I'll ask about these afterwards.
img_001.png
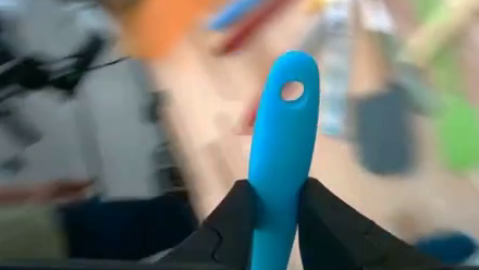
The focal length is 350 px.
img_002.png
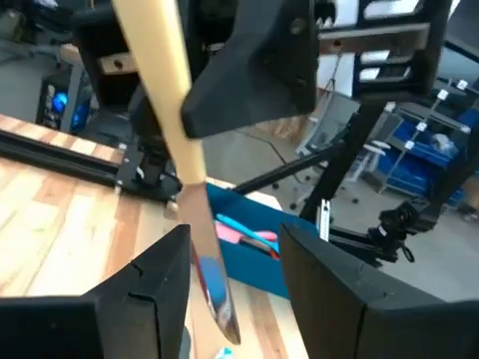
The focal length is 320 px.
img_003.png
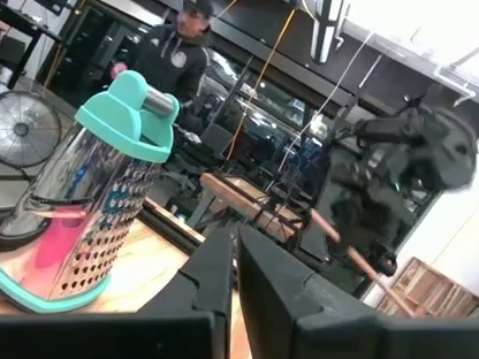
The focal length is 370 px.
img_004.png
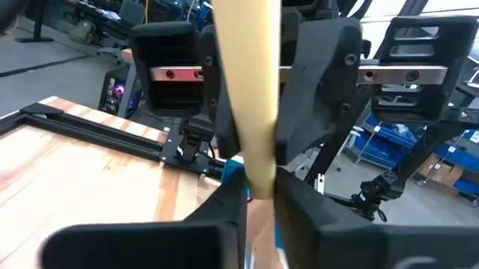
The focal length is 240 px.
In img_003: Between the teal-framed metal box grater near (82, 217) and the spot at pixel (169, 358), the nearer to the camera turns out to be the spot at pixel (169, 358).
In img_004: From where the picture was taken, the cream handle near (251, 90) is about 76 mm away.
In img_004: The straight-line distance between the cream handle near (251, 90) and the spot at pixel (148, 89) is 117 mm.
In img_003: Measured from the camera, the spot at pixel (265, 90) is 4711 mm away.
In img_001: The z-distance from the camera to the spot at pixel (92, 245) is 744 mm.
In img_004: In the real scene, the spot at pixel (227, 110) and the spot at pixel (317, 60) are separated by 51 mm, point to point.
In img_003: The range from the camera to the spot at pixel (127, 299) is 485 mm.
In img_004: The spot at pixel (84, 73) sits 3417 mm from the camera.
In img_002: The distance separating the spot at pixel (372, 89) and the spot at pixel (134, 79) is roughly 142 mm.
